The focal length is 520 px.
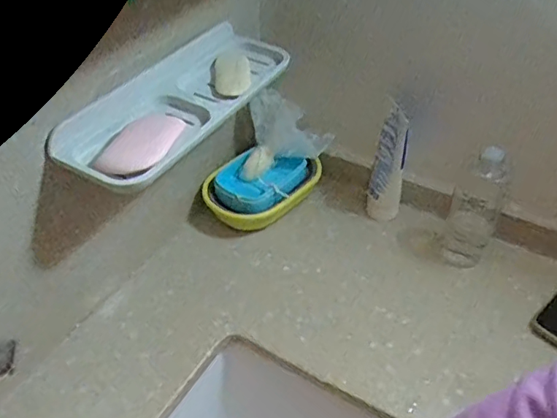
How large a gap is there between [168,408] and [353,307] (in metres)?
0.21

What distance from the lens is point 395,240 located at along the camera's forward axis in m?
0.61

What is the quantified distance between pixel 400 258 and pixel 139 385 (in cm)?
30.6

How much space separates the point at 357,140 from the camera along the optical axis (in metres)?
0.65

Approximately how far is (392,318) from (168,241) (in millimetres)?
281

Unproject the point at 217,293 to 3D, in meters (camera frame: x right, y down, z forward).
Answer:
(-0.065, 0.090, 0.559)

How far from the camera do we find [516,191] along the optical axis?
55.3 cm

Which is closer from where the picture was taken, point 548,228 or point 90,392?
point 90,392

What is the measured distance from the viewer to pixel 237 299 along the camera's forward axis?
550 mm

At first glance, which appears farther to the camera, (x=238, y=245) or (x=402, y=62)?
(x=238, y=245)

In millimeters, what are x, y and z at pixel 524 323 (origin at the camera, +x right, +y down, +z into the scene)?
(246, 114, 521)

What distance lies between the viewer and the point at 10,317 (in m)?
0.44

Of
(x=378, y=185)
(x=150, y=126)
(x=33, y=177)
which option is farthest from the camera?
(x=378, y=185)

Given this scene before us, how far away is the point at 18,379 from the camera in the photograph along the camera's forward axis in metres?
0.47

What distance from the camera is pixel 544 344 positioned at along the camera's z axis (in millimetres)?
499

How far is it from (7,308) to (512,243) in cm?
52.1

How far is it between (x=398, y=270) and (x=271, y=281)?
0.14 m

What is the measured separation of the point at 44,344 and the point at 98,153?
0.683ft

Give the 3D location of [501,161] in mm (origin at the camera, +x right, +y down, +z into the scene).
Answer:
(216, -46, 506)

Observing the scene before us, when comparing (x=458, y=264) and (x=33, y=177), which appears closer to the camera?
(x=33, y=177)

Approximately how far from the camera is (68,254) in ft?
1.60

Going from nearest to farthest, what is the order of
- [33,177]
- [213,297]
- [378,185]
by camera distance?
[33,177] < [213,297] < [378,185]

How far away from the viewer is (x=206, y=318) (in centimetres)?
53.3
